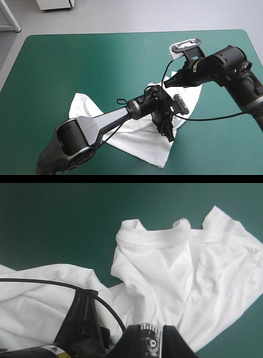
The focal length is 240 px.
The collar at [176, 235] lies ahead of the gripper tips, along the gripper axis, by twenty-seven centimetres.
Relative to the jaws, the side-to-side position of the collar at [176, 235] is four centimetres right.
